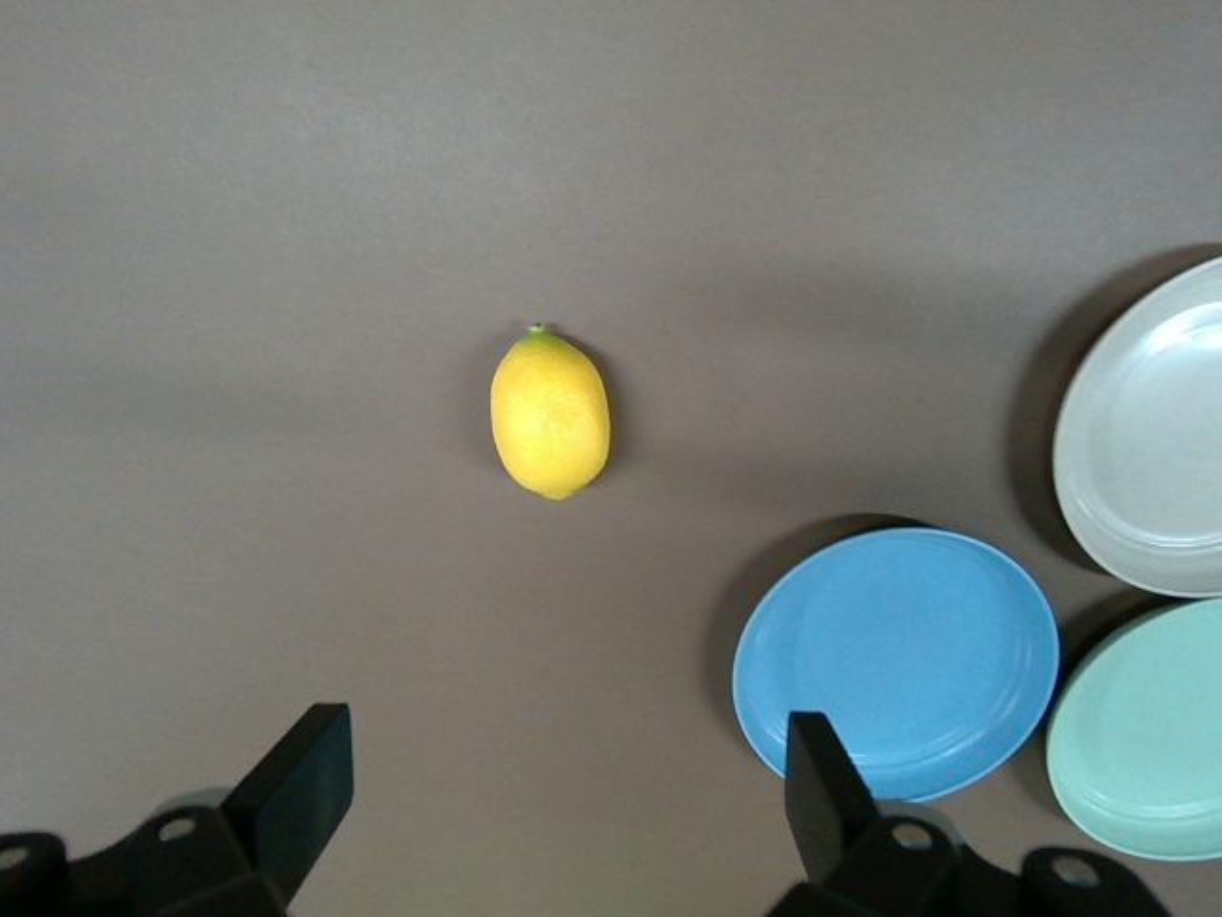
foreground pick, the mint plate at [1146, 744] vs the beige plate at [1146, 428] - the beige plate
foreground pick, the yellow lemon vs the blue plate at [898, 658] - the yellow lemon
the beige plate at [1146, 428] distance from the yellow lemon at [548, 409] - 33.8 cm
the yellow lemon real width - 6.0 cm
